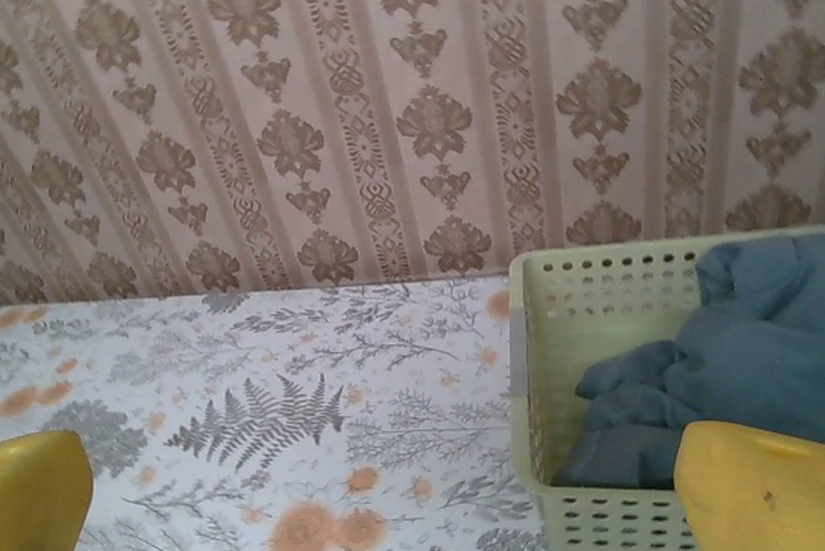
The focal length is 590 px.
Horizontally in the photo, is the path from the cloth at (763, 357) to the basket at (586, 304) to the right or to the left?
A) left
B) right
A
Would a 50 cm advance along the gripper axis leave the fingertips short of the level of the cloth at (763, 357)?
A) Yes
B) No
B
